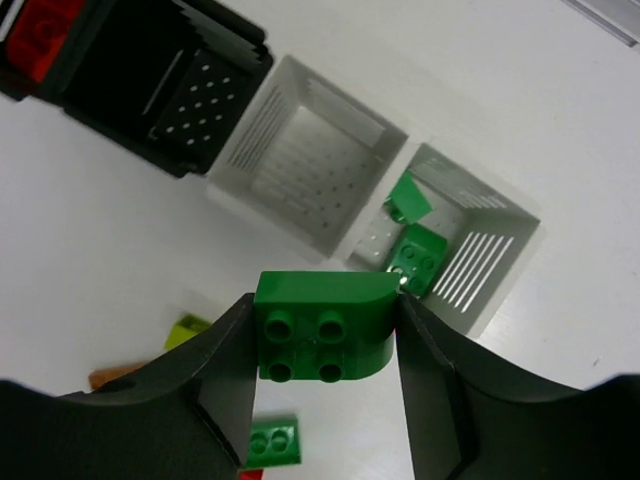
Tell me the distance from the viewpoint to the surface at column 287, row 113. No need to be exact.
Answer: 12in
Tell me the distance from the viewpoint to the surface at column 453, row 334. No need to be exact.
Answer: 4in
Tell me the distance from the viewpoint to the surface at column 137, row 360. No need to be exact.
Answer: 13in
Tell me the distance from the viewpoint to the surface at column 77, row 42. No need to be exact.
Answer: 8in
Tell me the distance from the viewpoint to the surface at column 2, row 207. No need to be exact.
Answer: 13in
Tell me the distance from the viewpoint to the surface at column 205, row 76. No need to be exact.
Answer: 12in
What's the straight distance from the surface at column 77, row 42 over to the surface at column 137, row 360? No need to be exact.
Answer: 9in
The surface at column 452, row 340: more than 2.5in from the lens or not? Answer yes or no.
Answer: yes
